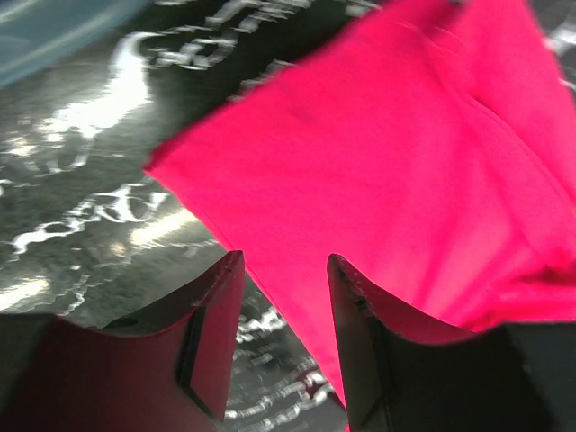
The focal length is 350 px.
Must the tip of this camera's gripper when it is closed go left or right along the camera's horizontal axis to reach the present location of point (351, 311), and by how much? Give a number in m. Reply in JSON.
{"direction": "right", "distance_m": 0.020}

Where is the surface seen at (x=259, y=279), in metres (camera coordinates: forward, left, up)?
(0.269, 0.023, -0.046)

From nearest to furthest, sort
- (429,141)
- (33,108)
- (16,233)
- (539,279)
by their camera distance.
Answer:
(33,108)
(16,233)
(429,141)
(539,279)

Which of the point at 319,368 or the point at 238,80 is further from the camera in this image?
the point at 319,368

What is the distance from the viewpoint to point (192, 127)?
19.2 cm

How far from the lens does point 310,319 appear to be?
1.035ft

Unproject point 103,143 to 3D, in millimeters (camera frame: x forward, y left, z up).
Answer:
(184, 98, 40)

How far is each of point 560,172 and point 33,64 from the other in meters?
0.369

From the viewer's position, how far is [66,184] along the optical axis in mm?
190

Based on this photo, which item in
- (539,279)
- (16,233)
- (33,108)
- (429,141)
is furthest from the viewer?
(539,279)

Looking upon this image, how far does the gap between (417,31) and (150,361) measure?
211 mm

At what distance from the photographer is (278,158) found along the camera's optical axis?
21.5 cm

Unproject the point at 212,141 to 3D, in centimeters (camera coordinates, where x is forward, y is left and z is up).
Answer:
(19.8, 4.3, 4.4)

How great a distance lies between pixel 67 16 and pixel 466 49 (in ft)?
0.691

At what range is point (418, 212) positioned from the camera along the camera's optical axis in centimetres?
28.1

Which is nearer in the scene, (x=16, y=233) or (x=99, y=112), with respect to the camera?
(x=99, y=112)

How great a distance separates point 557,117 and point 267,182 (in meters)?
0.220

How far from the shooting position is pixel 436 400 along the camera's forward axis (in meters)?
0.053

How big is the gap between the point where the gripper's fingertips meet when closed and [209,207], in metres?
0.089

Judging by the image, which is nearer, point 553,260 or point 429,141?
point 429,141

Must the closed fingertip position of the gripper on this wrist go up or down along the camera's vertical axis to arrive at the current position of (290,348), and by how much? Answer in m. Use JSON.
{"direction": "down", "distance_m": 0.106}

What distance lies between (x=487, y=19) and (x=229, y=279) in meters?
0.207

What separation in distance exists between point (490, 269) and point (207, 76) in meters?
0.325

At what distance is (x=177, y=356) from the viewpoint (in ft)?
0.222

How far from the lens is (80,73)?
0.163 meters

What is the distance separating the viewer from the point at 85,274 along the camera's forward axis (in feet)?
0.744

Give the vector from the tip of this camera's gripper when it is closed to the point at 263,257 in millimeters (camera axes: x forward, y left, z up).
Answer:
(107, 17, -9)
